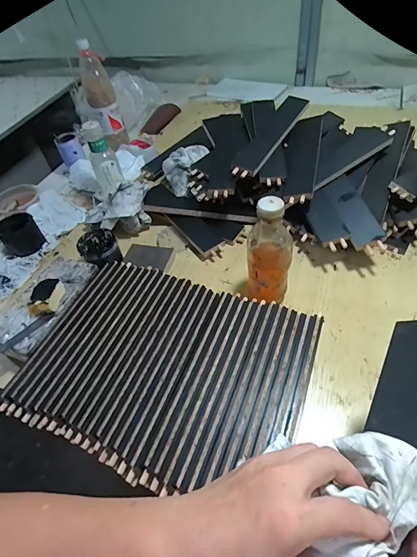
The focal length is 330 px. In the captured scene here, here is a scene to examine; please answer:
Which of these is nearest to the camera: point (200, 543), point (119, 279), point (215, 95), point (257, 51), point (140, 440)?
point (200, 543)

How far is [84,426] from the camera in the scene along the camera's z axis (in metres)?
0.443

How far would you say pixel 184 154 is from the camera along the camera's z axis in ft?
2.809

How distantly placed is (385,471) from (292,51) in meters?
1.775

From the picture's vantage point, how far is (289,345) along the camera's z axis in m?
0.496

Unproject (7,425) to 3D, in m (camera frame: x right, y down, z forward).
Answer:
(-0.887, 0.645, 1.442)

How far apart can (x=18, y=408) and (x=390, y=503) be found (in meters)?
0.473

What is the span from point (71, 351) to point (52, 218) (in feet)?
1.583

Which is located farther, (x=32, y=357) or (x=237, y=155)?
(x=237, y=155)

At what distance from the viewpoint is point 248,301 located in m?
0.559

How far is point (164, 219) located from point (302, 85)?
1007 mm

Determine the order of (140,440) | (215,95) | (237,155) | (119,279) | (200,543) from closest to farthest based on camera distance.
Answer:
(200,543) → (140,440) → (119,279) → (237,155) → (215,95)

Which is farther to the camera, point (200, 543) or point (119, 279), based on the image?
point (119, 279)

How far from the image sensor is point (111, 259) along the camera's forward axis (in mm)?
659

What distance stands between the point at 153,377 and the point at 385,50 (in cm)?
145.8

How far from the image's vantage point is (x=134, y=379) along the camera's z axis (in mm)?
481

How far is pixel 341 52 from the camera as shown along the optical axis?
1.232m

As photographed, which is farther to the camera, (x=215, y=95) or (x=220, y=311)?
(x=215, y=95)

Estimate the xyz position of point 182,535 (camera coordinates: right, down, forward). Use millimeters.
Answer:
(-17, 164, 209)

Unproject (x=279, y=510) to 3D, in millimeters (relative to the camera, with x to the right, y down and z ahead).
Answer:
(43, 140, 198)

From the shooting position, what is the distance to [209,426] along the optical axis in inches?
16.73

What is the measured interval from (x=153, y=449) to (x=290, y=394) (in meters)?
0.193

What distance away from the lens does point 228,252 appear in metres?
0.720
